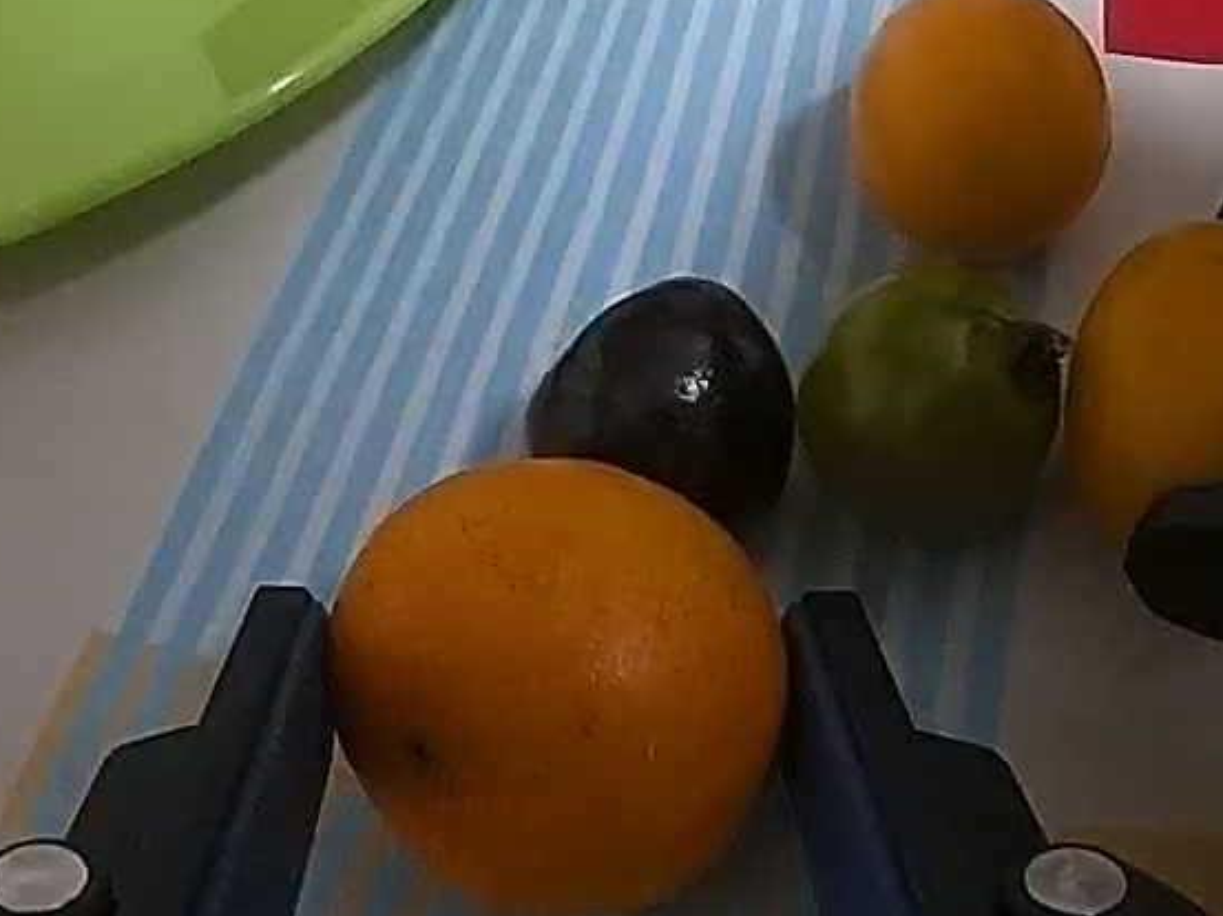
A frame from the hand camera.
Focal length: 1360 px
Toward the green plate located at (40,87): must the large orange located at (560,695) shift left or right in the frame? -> Left.
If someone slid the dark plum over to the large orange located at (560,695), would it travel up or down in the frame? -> Down.
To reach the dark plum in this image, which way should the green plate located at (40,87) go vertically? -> Down.
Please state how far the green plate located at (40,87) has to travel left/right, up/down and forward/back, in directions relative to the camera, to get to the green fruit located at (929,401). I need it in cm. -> Right by 12.1 cm; down by 4.4 cm; back by 8.8 cm.
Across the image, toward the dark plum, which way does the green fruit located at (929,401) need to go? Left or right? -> Left.
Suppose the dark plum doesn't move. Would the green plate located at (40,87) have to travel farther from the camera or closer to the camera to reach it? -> Closer.
